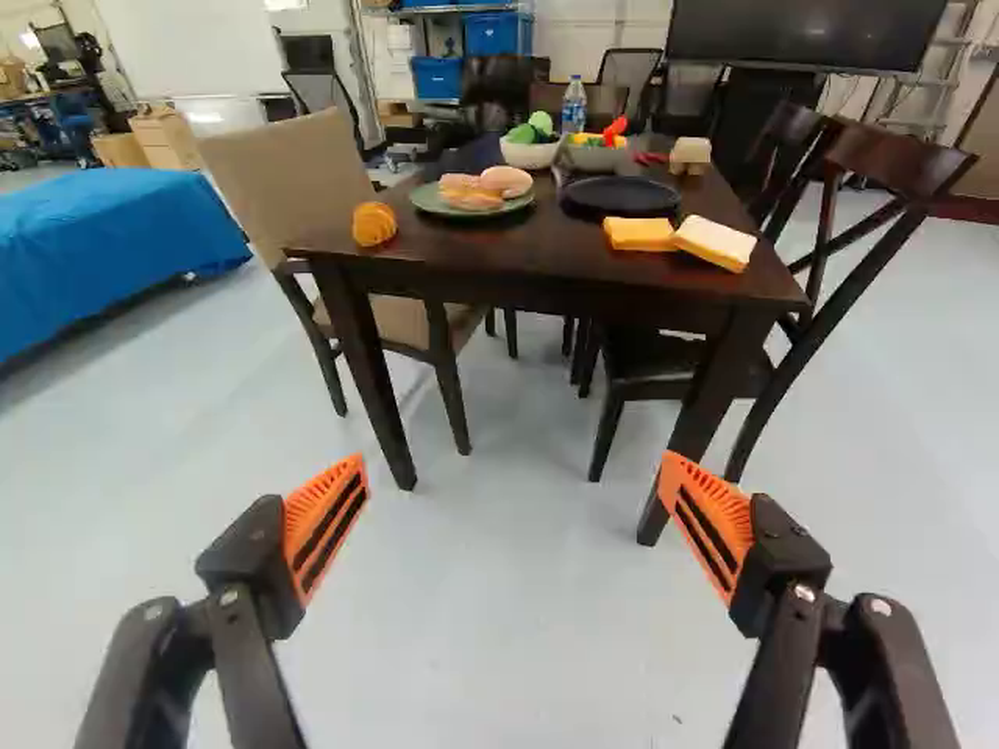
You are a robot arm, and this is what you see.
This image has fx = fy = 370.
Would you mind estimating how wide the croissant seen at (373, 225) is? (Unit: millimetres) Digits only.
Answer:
69
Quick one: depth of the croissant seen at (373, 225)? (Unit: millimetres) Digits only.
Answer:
574
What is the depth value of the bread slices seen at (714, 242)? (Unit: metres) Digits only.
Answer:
0.540
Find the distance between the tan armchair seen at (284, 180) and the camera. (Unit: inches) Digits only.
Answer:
34.3
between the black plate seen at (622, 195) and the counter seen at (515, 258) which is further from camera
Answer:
black plate
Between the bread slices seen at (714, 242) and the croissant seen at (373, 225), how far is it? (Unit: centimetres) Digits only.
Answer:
51.2
